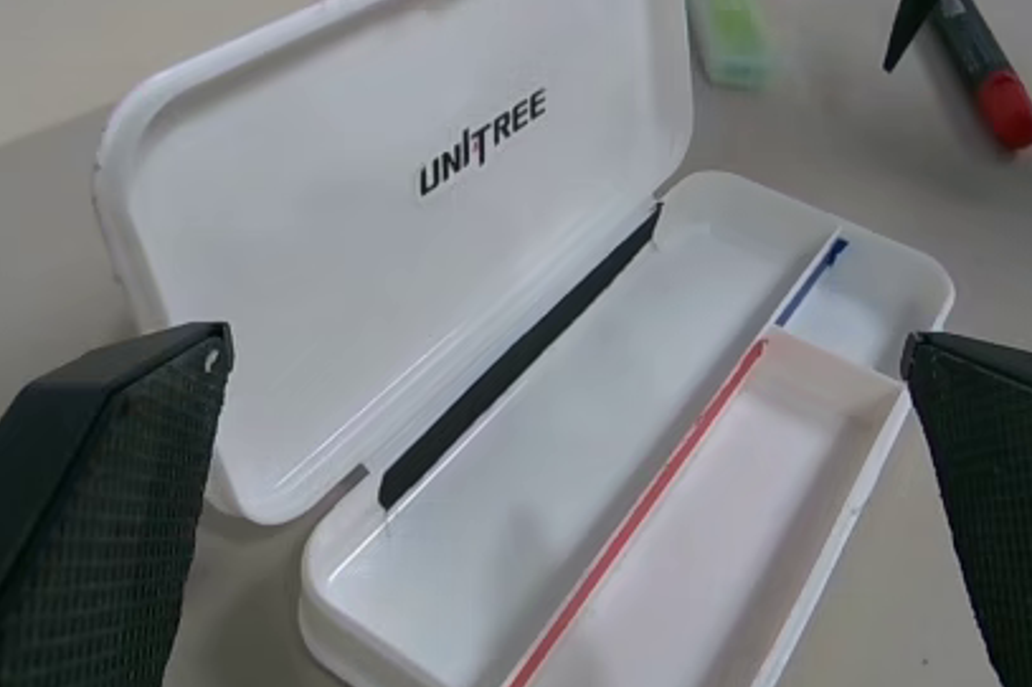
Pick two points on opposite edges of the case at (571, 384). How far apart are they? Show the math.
Physical span ~ 12.5 cm
Opposite edges: (300, 13), (780, 671)
Span in pixels = sqrt((780 - 300)**2 + (671 - 13)**2) = 814 px
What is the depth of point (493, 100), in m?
0.19
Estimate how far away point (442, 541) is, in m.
0.18
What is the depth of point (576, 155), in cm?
22.2
